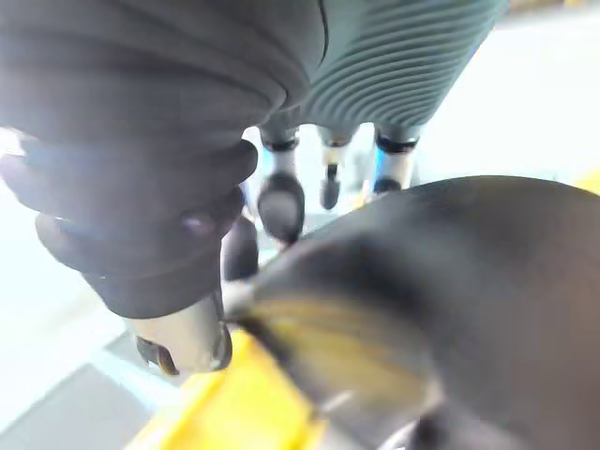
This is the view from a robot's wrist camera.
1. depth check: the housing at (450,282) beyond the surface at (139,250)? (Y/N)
Y
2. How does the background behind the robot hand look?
Bright, whitish and blurry
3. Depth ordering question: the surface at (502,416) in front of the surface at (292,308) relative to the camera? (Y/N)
Y
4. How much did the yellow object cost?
Can't tell from the photo
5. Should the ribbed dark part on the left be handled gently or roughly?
Gently
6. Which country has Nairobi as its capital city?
Nairobi is the capital of Kenya.
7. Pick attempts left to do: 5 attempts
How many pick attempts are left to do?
There are 5 attempts left to do.
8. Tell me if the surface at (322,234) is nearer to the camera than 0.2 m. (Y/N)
Y
